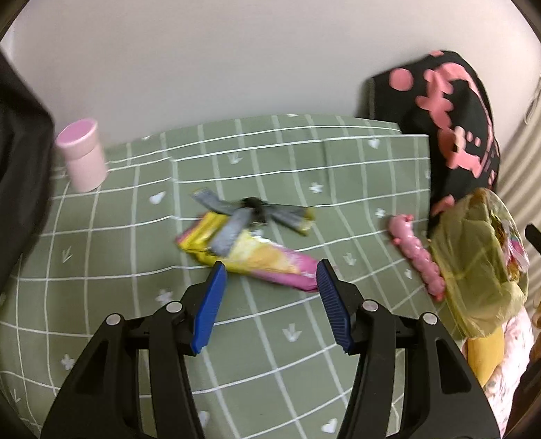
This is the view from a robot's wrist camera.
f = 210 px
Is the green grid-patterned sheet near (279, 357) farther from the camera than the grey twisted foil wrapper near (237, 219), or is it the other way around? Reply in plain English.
Ranking the green grid-patterned sheet near (279, 357) and the grey twisted foil wrapper near (237, 219) by depth, the farther comes out as the grey twisted foil wrapper.
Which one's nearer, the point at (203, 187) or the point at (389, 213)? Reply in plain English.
Between the point at (203, 187) and the point at (389, 213), the one closer to the camera is the point at (203, 187).
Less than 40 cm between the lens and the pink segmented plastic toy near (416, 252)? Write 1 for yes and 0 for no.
1
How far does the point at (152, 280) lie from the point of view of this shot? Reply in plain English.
The distance between the lens and the point at (152, 280) is 14.9 cm.
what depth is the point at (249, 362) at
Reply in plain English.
The point at (249, 362) sits 13.4 cm from the camera.
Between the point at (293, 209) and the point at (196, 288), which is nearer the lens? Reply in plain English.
Of the point at (196, 288) and the point at (293, 209), the one in front from the camera's view is the point at (196, 288).
